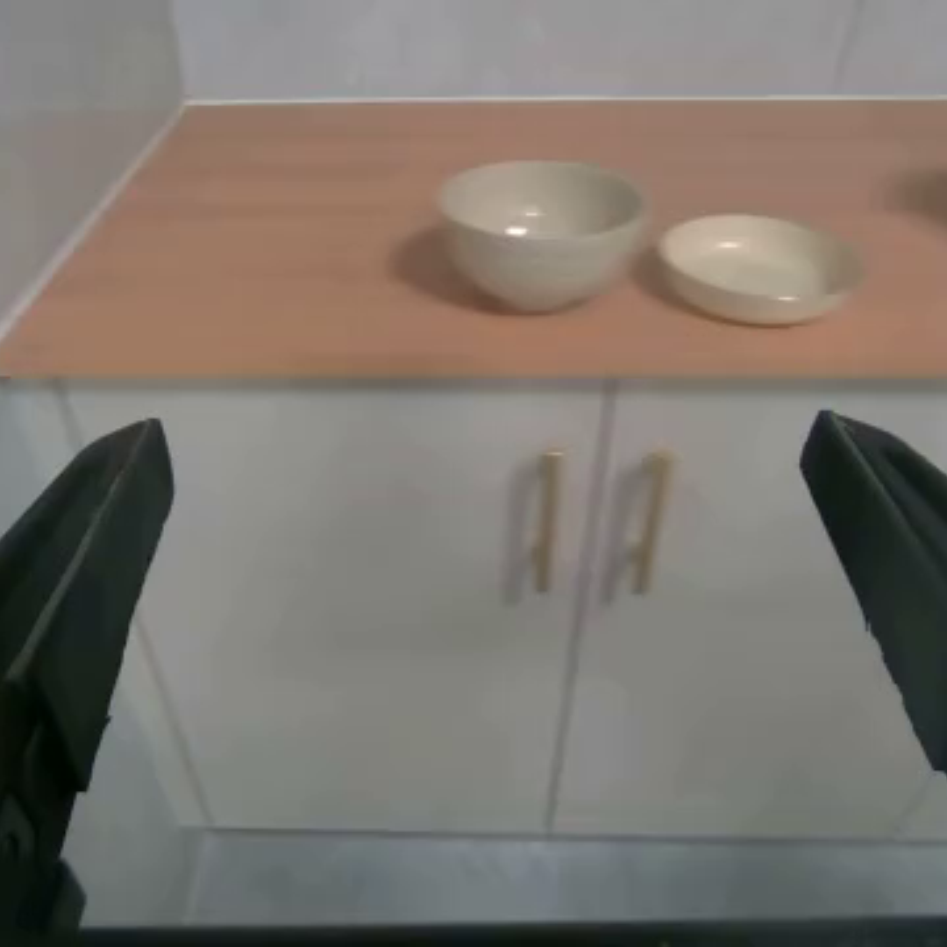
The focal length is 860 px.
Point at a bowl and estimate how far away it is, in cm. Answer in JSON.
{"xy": [540, 253], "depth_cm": 54.0}
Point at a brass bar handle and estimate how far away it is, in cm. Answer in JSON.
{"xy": [661, 461], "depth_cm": 61.0}
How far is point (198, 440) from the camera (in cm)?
60.9
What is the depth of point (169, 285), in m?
0.619
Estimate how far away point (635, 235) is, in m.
0.559
